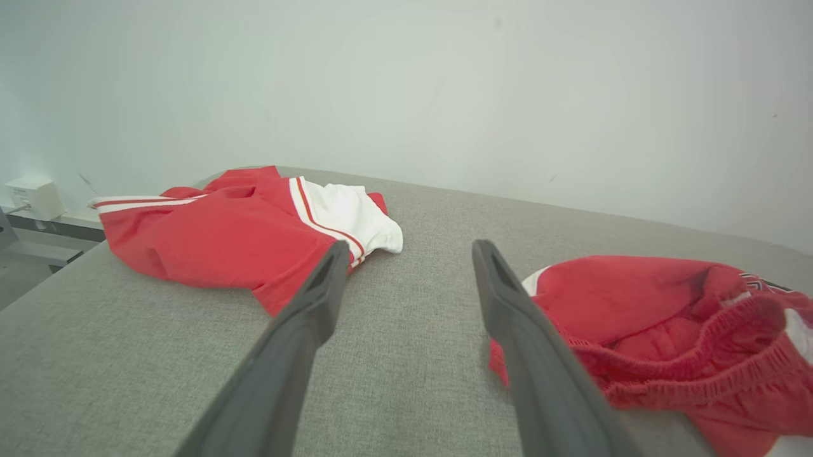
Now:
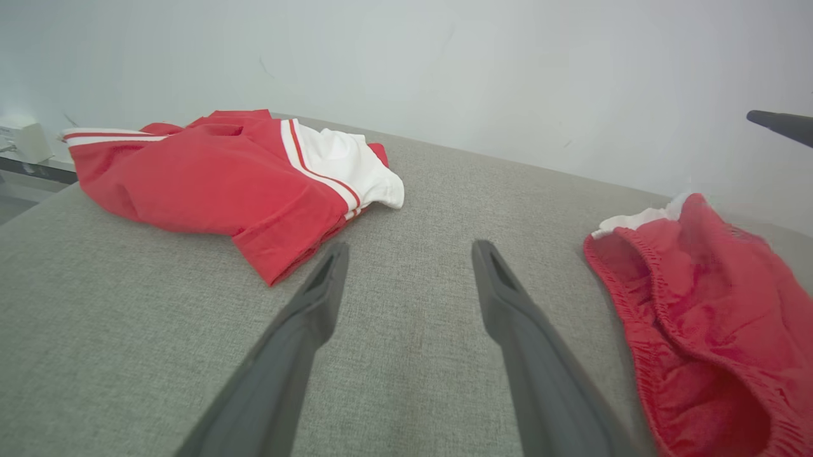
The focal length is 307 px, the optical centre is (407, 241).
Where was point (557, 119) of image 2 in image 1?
[541, 155]
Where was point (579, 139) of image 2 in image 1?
[563, 172]
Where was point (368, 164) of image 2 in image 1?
[369, 214]
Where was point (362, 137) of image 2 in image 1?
[362, 188]
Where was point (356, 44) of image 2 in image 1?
[351, 100]
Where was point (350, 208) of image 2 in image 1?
[356, 257]
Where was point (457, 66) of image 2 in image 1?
[444, 115]
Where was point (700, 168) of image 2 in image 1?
[680, 191]
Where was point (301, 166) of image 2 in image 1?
[310, 221]
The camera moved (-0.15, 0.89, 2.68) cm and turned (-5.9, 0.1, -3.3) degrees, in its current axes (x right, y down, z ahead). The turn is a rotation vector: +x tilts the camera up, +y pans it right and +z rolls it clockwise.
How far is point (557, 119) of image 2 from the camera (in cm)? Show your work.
In image 1: (541, 155)
Lens distortion: small
Corrected for the turn = (541, 155) rotated by (5.9, -0.1, 3.3) degrees = (551, 128)
Parallax in y = 128 - 119 = 9 px, too small to triangulate
Estimated depth: about 54.8 cm
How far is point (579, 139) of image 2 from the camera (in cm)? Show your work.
In image 1: (563, 172)
Lens distortion: small
Corrected for the turn = (563, 172) rotated by (5.9, -0.1, 3.3) degrees = (571, 147)
Parallax in x = 571 - 579 = -8 px, too small to triangulate
Estimated depth: about 56.5 cm
